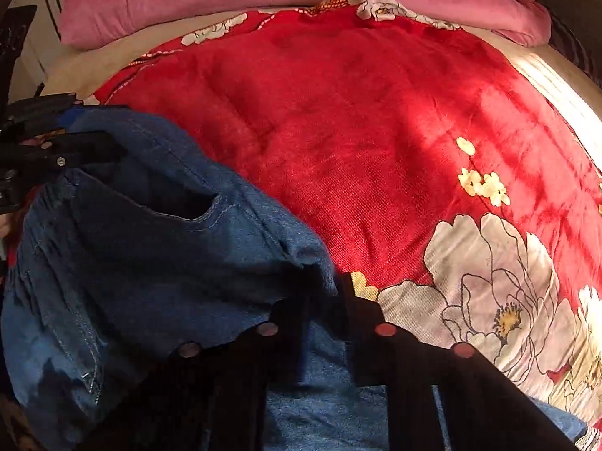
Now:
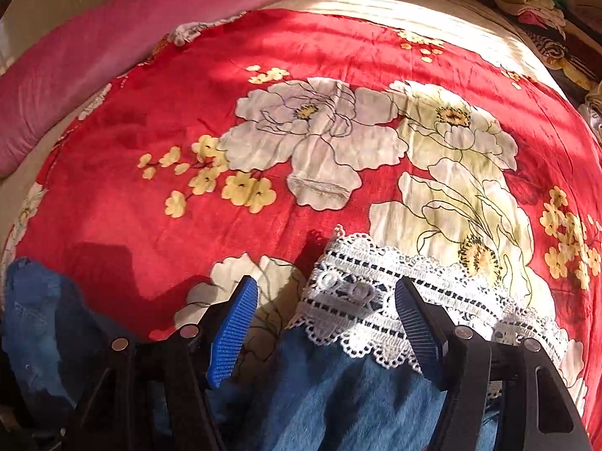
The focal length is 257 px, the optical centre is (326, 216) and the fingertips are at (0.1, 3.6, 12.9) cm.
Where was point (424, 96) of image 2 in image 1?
[594, 331]
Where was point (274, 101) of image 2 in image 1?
[481, 263]
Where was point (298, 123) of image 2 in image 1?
[491, 343]
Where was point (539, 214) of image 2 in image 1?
out of view
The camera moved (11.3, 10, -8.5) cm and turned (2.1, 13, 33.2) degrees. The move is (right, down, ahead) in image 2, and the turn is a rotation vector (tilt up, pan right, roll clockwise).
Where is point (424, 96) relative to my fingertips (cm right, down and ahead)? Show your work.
Match in image 1: (594, 331)
Lens distortion: significant, but it mostly cancels in the depth
With the camera's turn undone = (594, 331) rotated by (-2.1, -13, -33.2) degrees = (513, 197)
Parallax in y = 197 - 96 = 101 px
Pixels from centre = 197 - 216 = -19 px
Depth = (focal length * move down - pixels from centre * move ahead) / parallax = (257 * 10 - (-19) * (-8.5)) / 101 = (2570 - 161.5) / 101 = 2408.5 / 101 = 23.8 cm
Right of the camera: about 10.6 cm
Down from the camera: about -12.7 cm
From the fingertips = (right, down, depth) - fingertips = (10.6, -12.7, 23.8) - (0.1, 3.6, 12.9) = (10.5, -16.3, 10.9) cm
Is that point where the fingertips would close? no
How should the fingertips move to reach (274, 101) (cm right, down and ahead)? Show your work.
Match in image 1: (481, 263)
Lens distortion: too large to triangulate
Depth by eye: about 23.0 cm
Right of the camera: about -5.1 cm
Down from the camera: about -11.3 cm
From the fingertips = (right, down, depth) - fingertips = (-5.1, -11.3, 23.0) - (0.1, 3.6, 12.9) = (-5.2, -14.9, 10.1) cm
Is that point where the fingertips would close? no
